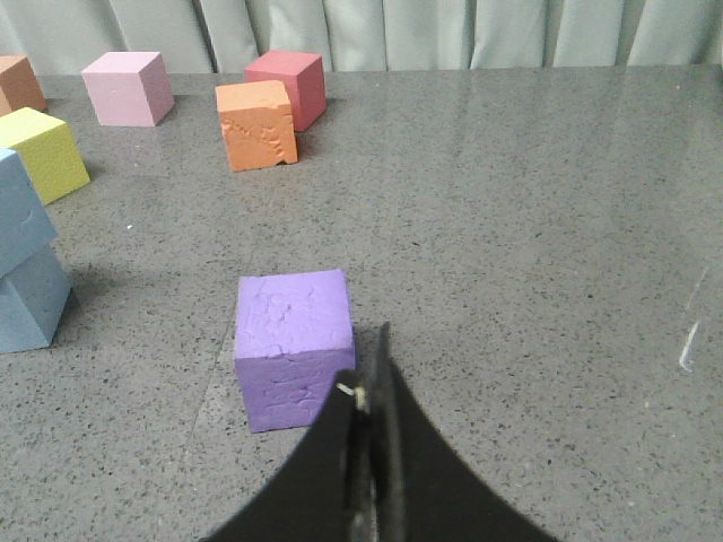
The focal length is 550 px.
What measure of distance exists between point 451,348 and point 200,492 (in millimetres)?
162

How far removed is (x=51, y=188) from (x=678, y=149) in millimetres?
565

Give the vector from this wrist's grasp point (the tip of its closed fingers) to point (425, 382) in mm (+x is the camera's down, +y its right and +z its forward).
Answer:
(40, 36, 206)

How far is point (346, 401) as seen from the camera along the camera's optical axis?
96mm

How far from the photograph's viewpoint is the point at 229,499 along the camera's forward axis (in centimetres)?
27.2

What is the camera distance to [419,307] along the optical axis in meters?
0.371

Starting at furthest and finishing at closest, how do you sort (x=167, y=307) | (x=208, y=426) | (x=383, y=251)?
(x=383, y=251) → (x=167, y=307) → (x=208, y=426)

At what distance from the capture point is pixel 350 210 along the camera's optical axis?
18.25 inches

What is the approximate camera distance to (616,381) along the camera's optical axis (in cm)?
31.9

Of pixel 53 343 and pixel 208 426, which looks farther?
pixel 53 343

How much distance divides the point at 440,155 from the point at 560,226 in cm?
14.5

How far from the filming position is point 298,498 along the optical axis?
0.070 m

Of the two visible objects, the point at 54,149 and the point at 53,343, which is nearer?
the point at 53,343

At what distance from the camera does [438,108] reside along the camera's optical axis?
61.3 cm

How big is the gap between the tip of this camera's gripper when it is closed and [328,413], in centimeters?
2.6

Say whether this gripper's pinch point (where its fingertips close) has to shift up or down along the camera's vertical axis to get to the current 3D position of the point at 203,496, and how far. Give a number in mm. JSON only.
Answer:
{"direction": "down", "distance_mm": 85}

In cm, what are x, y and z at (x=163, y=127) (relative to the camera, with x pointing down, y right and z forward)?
(-14.1, -20.9, 60.1)

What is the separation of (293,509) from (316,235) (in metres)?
0.375

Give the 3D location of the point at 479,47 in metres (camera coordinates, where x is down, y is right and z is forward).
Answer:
(-0.258, 0.149, 0.687)

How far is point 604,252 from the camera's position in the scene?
0.408 m

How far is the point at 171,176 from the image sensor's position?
518 mm

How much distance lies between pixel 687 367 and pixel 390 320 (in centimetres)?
17.5

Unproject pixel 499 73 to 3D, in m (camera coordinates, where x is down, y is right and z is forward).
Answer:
(-0.224, 0.173, 0.682)

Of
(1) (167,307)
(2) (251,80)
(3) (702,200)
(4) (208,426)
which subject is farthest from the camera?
(2) (251,80)

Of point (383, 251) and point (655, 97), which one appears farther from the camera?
point (655, 97)

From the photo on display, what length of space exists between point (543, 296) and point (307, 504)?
13.10 inches

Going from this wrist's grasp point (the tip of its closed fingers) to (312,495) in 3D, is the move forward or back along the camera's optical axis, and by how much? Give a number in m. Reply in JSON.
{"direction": "back", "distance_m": 0.045}
